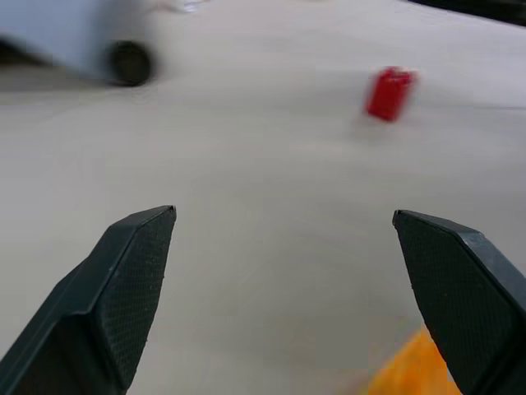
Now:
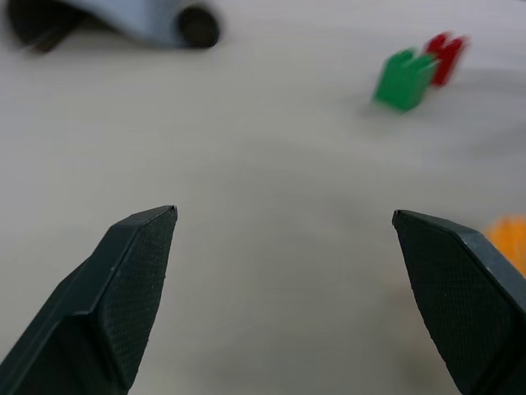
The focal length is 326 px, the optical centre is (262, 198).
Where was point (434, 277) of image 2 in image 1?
on the gripper
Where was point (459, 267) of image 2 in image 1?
on the gripper
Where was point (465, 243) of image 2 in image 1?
on the gripper
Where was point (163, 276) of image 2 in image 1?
on the gripper
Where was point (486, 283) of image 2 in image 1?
on the gripper
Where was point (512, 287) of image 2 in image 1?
on the gripper
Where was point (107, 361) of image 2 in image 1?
on the gripper
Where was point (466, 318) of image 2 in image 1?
on the gripper
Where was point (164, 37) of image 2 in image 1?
[94, 75]
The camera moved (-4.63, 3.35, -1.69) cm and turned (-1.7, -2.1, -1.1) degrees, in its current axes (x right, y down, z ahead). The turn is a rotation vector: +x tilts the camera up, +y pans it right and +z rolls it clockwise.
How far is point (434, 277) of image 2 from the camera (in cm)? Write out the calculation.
In image 1: it moves with the camera, so can't triangulate
Depth by eye ≈ 7.9 cm
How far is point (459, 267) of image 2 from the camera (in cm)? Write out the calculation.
In image 1: it moves with the camera, so can't triangulate
Depth by eye ≈ 7.0 cm
